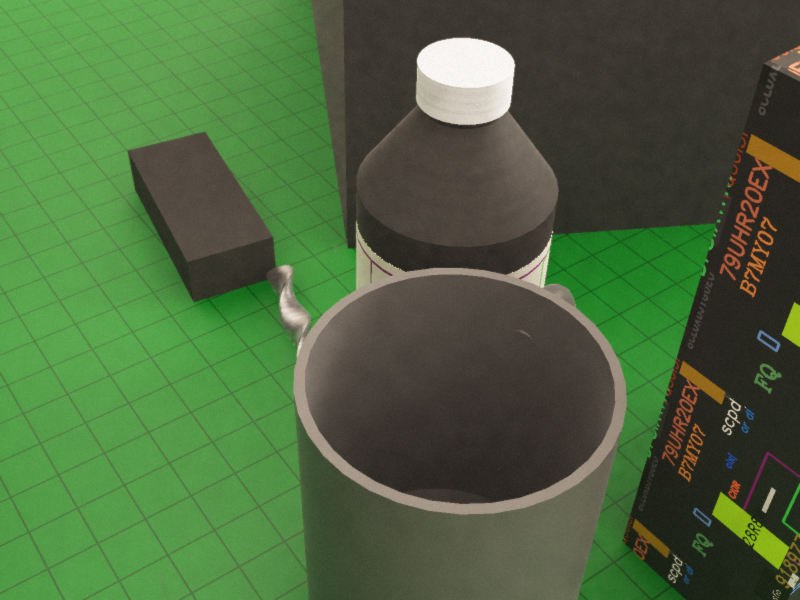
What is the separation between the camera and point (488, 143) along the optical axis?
32.0 centimetres

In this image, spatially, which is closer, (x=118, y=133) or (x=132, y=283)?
(x=132, y=283)

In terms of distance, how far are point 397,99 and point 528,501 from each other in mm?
230

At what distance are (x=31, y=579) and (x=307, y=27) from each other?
1.308ft

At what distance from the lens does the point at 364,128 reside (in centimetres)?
43.8

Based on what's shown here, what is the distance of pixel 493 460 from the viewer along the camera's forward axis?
35.8 cm

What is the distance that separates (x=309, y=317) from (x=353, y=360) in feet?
0.41

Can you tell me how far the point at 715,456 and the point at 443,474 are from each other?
104 mm

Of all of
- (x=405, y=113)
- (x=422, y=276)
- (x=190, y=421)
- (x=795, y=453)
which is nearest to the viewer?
(x=795, y=453)

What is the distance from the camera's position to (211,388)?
416 millimetres

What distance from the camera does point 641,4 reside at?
41.5 centimetres

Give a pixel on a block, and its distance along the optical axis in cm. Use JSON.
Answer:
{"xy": [202, 216], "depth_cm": 46.0}

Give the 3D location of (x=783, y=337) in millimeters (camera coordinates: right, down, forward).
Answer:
(99, 10, 265)

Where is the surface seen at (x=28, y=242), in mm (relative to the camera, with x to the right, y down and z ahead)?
(-175, -27, 481)

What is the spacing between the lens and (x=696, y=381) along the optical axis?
29.8 cm

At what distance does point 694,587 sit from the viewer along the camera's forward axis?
342 mm

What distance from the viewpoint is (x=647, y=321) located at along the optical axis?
0.45 meters
